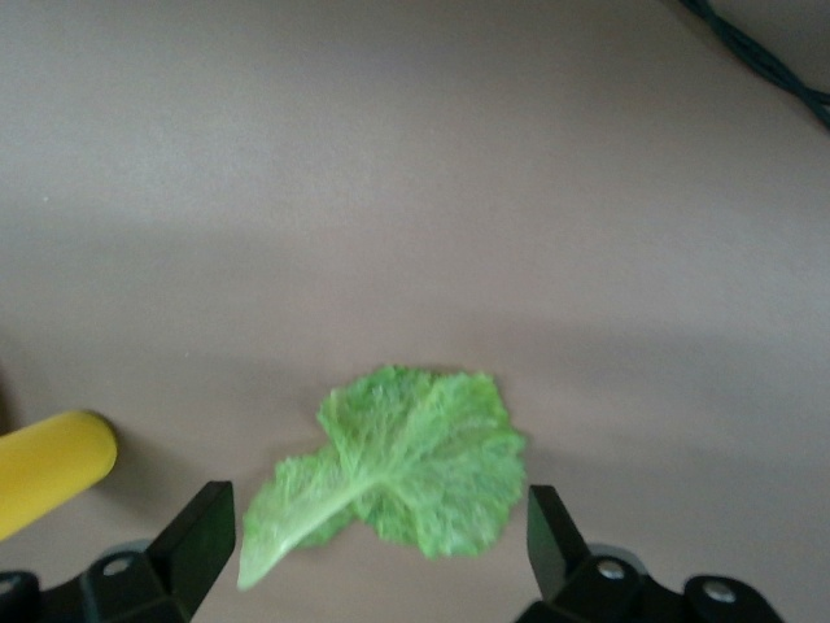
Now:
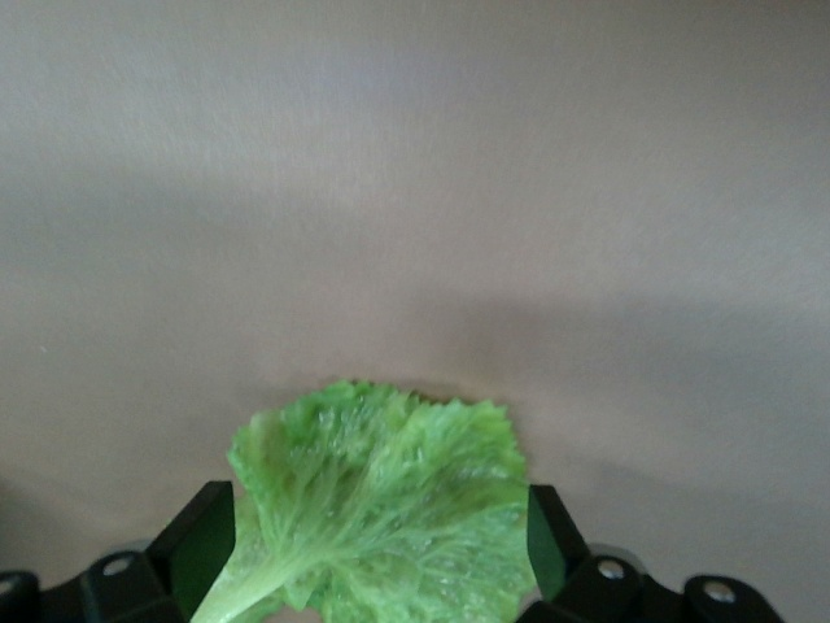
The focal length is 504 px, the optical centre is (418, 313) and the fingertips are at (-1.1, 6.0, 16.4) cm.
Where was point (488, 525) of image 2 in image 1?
[485, 455]
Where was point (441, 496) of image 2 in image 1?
[454, 439]
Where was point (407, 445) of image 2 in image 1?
[433, 403]
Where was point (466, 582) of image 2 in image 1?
[472, 496]
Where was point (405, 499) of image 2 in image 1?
[431, 440]
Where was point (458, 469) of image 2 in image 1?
[464, 420]
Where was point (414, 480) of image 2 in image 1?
[437, 428]
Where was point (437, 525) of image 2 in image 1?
[452, 456]
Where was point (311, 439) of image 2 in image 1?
[368, 406]
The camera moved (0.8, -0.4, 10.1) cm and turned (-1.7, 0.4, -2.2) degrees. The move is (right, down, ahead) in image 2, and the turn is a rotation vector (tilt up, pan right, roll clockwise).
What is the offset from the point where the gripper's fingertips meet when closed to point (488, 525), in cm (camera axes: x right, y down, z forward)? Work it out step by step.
Match in image 1: (485, 455)
Lens distortion: small
Without the rotation = (485, 455) rotated by (1.7, -0.4, 2.2) degrees = (476, 441)
Disparity in y = 441 - 525 = -84 px
Pixels from centre = 441 - 313 = 128 px
Depth = (focal length · move down - pixels from centre · move ahead) / disparity = (504 · (-0.4) - 128 · 10.1) / (-84) = (-201.6 - 1292.8) / (-84) = -1494.4 / (-84) = 17.8 cm
Right of the camera = (x - centre x) · depth / focal length = (488 - 418) · 17.8 / 504 = 2.5 cm
Down from the camera = (y - centre y) · depth / focal length = (525 - 313) · 17.8 / 504 = 7.5 cm
Offset = (right, down, depth) - fingertips = (2.5, 7.5, 17.8) - (-1.1, 6.0, 16.4) = (3.6, 1.5, 1.4) cm
Would the fingertips close on that exact spot? maybe
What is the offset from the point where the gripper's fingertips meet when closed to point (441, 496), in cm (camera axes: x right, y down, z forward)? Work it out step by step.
Match in image 1: (454, 439)
Lens distortion: small
Without the rotation = (454, 439) rotated by (1.7, -0.4, 2.2) degrees = (446, 424)
Disparity in y = 424 - 496 = -72 px
Pixels from centre = 424 - 313 = 111 px
Depth = (focal length · move down - pixels from centre · move ahead) / disparity = (504 · (-0.4) - 111 · 10.1) / (-72) = (-201.6 - 1121.1) / (-72) = -1322.7 / (-72) = 18.4 cm
Right of the camera = (x - centre x) · depth / focal length = (441 - 418) · 18.4 / 504 = 0.8 cm
Down from the camera = (y - centre y) · depth / focal length = (496 - 313) · 18.4 / 504 = 6.7 cm
Offset = (right, down, depth) - fingertips = (0.8, 6.7, 18.4) - (-1.1, 6.0, 16.4) = (1.9, 0.7, 2.0) cm
Would the fingertips close on that exact spot? no
